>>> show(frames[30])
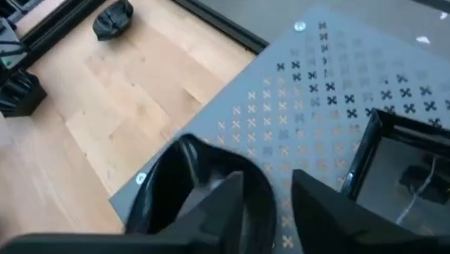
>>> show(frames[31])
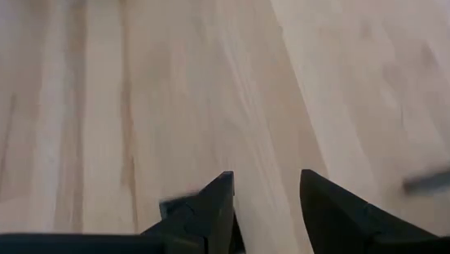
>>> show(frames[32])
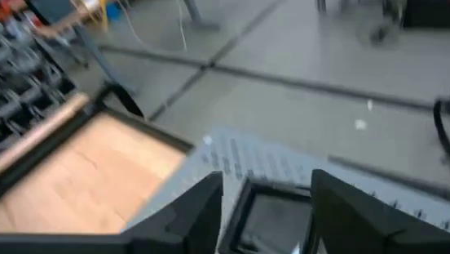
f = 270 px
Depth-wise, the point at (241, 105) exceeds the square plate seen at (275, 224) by 1726 millimeters.
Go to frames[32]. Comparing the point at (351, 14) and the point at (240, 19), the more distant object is the point at (240, 19).
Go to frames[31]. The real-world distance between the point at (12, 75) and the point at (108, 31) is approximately 111 millimeters.
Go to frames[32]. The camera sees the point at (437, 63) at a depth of 1563 millimeters.
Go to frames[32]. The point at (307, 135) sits 1512 millimeters from the camera.
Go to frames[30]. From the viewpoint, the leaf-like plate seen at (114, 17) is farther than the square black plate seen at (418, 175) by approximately 397 millimeters.
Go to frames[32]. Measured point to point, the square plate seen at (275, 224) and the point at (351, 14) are 2564 millimeters apart.
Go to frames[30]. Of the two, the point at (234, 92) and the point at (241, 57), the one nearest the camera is the point at (234, 92).
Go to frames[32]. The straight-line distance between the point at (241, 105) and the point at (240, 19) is 1394 millimeters.
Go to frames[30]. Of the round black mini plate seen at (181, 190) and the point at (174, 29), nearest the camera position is the round black mini plate seen at (181, 190).
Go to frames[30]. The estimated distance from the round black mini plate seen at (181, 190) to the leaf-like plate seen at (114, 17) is 475 millimeters.
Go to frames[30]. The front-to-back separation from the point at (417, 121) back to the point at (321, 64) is 60 millimeters.
